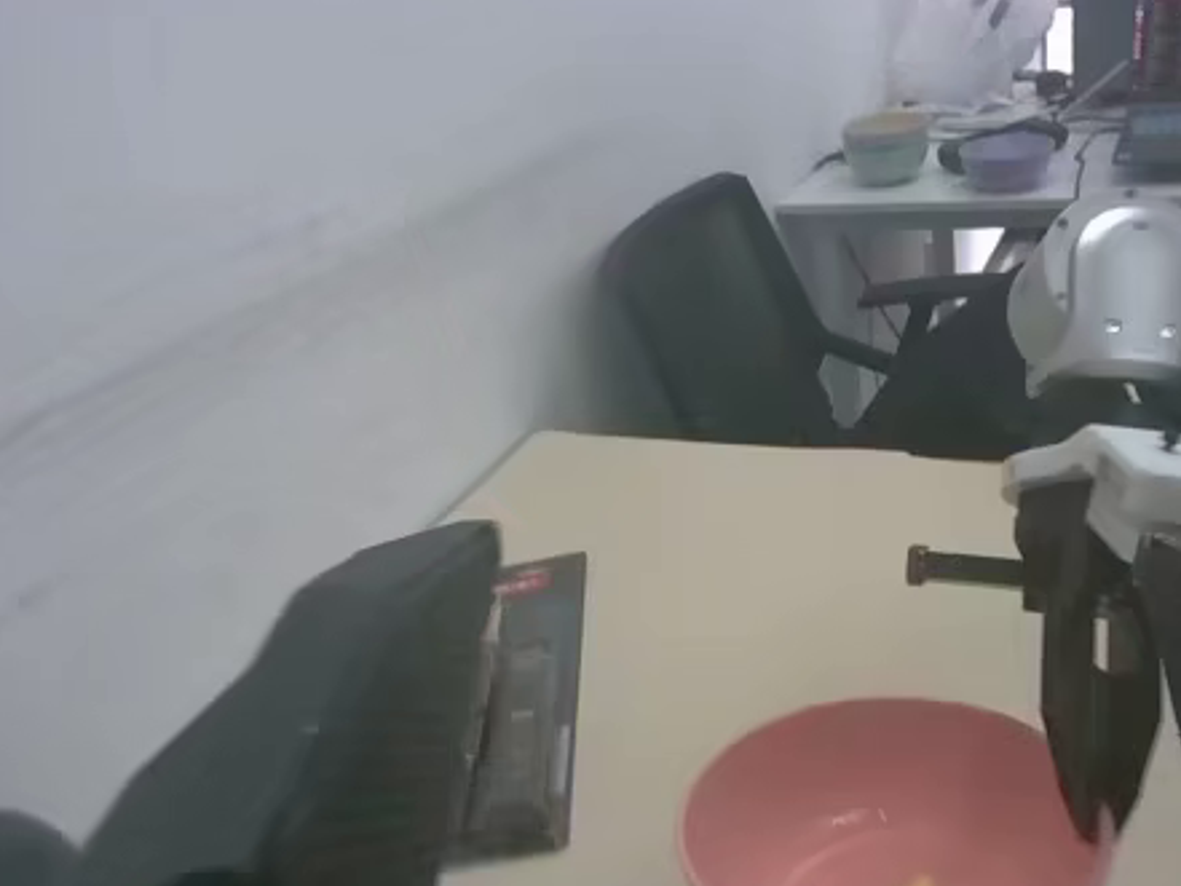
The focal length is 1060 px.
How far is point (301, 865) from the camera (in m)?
0.065
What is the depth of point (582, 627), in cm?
68.8
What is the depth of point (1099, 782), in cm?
30.6
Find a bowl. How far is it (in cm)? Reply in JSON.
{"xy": [844, 801], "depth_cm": 35.6}
